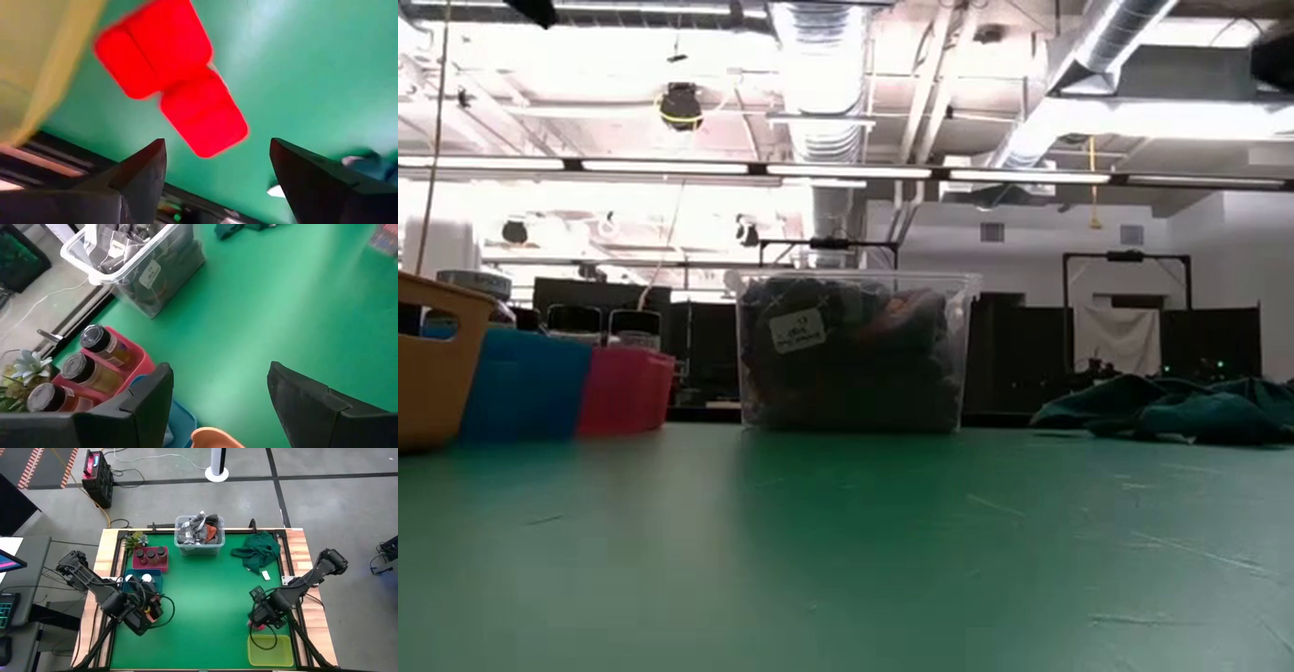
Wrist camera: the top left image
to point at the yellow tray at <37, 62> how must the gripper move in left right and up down 6.6 inches left; 1.3 inches up
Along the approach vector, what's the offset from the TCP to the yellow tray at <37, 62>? about 4.0 inches
